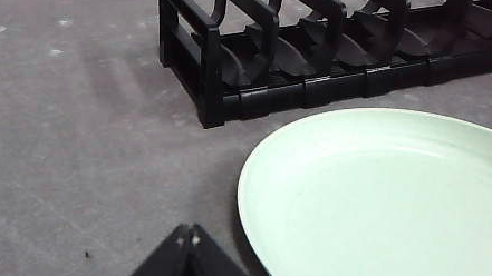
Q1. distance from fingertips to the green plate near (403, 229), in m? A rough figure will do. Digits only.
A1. 0.19

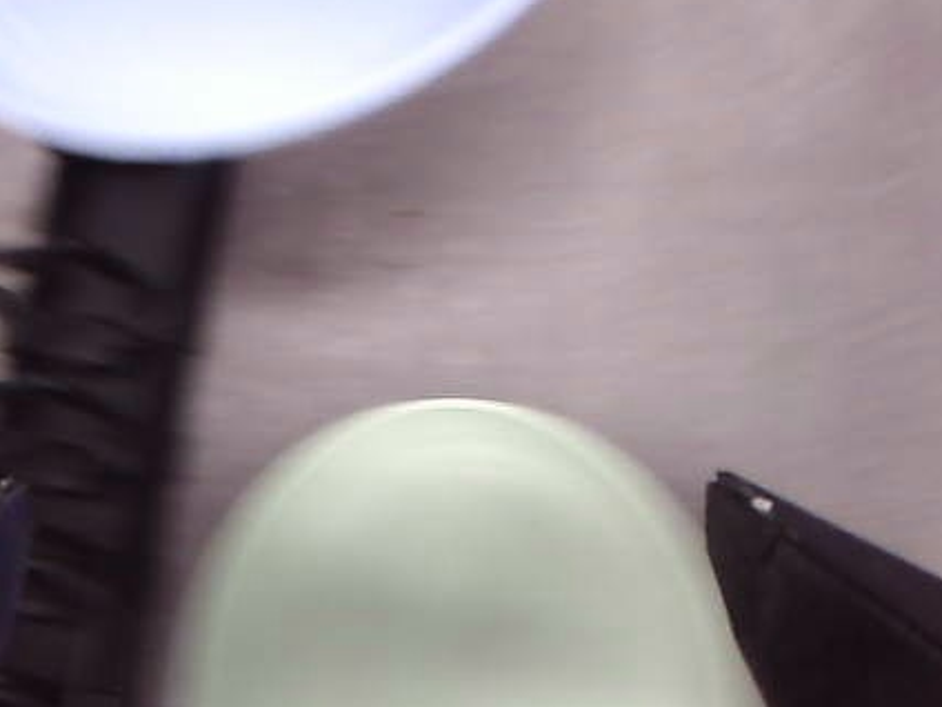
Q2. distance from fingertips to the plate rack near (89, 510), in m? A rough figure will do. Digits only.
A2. 0.34

